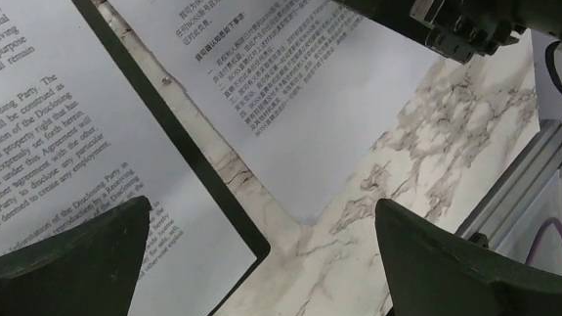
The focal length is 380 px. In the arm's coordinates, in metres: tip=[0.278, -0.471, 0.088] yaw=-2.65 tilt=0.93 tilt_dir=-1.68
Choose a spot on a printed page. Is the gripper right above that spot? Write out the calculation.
Printed page: pixel (64, 144)
Going straight down, the gripper lands at: (189, 180)
Gap right in the picture ≈ -0.057 m
Gap up in the picture ≈ 0.024 m
Picture right, in the arm's axes = (cos(yaw), sin(yaw)) = (cos(-2.65), sin(-2.65)) = (-0.882, -0.472)
Picture up, in the arm's axes = (-sin(yaw), cos(yaw)) = (0.472, -0.882)
Move = gap right × picture right + gap up × picture up = -0.057 × (-0.882, -0.472) + 0.024 × (0.472, -0.882) = (0.062, 0.006) m
Target = tip + move = (0.278, -0.471) + (0.062, 0.006) = (0.340, -0.465) m
Length of the move = √(0.062² + 0.006²) = 0.062 m
Lined up (within 0.02 m)? 0.062 ≥ 0.02, so no
